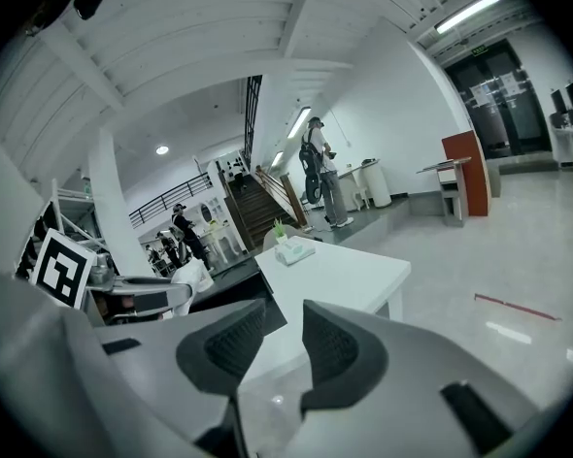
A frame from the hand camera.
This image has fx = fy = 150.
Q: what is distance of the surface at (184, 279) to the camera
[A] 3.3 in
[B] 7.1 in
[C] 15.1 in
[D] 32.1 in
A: B
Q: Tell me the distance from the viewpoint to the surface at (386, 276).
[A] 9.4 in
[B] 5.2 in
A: A
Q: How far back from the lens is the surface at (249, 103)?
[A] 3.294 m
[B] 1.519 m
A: A
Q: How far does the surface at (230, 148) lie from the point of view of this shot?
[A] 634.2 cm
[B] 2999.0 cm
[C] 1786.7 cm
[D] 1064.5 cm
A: A
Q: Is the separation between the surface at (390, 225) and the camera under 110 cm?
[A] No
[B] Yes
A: A
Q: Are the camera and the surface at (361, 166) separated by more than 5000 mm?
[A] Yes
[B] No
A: B
